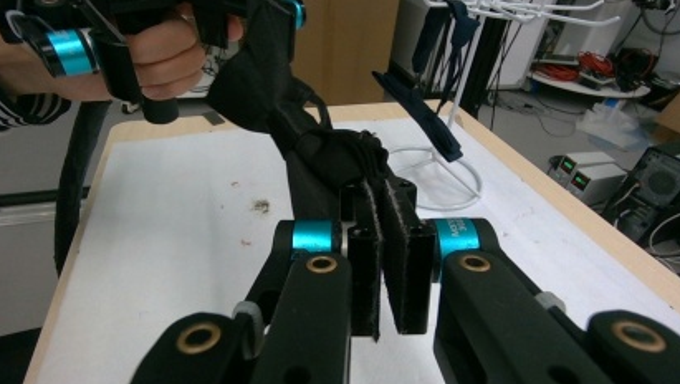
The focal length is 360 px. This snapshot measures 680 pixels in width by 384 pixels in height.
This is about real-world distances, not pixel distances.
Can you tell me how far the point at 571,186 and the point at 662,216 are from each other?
324mm

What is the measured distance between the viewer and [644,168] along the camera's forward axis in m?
1.275

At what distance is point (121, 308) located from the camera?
27.9 centimetres

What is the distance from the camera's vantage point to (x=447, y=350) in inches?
2.78

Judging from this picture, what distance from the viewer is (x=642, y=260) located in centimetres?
38.9

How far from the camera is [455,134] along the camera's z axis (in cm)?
55.6

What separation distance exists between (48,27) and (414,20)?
7.454 feet

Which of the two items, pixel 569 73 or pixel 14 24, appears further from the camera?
pixel 569 73

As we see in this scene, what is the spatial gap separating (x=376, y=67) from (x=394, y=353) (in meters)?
1.903

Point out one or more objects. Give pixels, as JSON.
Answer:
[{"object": "small white wire stand", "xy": [437, 172]}]

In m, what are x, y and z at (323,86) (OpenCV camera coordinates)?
(-0.091, -0.575, 1.968)

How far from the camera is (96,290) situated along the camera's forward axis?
29.0 cm

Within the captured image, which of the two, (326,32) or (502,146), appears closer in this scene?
(502,146)

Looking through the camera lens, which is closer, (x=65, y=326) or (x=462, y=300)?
(x=462, y=300)

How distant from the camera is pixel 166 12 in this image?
20.1cm

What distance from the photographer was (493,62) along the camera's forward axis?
1.202m

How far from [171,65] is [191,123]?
1.087ft

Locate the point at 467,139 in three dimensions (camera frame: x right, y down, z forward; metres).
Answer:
(0.194, -0.080, 0.550)
